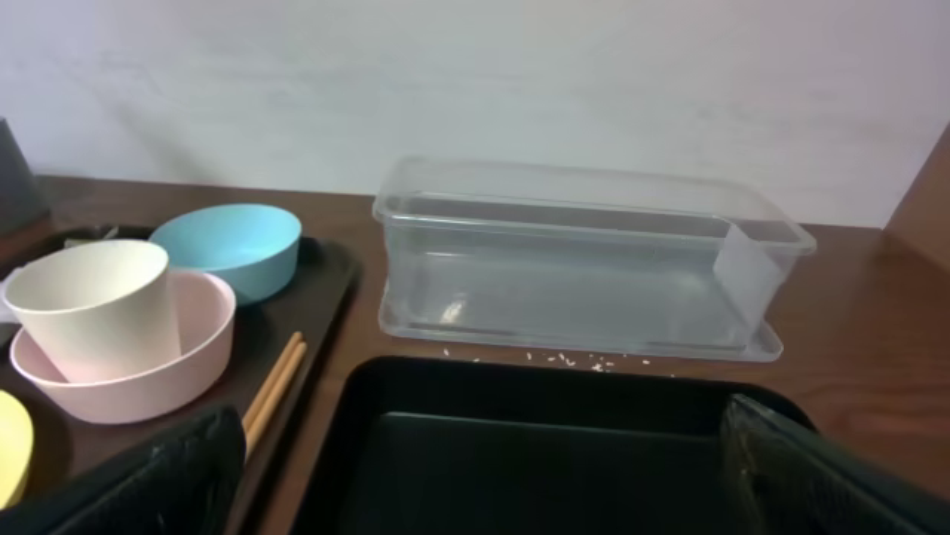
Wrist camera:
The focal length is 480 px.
- the blue bowl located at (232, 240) side-to-side offset from the jaws: Left: 22.6 cm
- left/right shift for the black tray located at (477, 448): Right: 0.3 cm
- required lateral move for the cup located at (83, 292): Left
- axial distance tip to the black tray located at (477, 448): 14.8 cm
- forward gap from fingertips along the gripper's pointing direction to the blue bowl: 34.5 cm
- lens-to-cup located at (83, 292) distance: 29.1 cm
